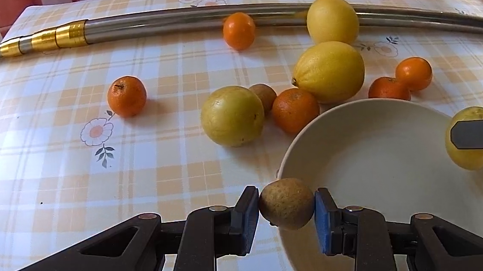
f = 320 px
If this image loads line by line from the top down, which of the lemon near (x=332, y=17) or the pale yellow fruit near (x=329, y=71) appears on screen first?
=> the lemon
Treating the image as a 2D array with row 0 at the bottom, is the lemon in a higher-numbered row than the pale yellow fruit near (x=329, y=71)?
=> yes
